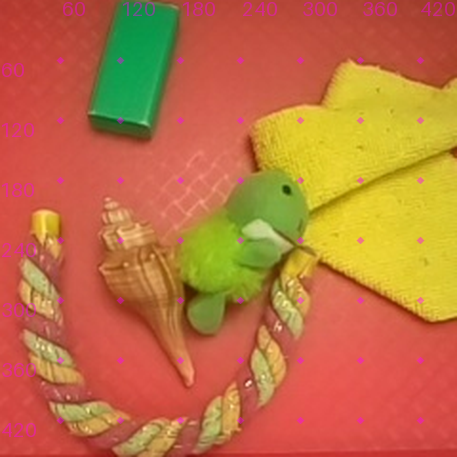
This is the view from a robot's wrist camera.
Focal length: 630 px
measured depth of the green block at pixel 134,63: 292 millimetres
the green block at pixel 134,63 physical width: 31 millimetres
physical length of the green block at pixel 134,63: 68 millimetres
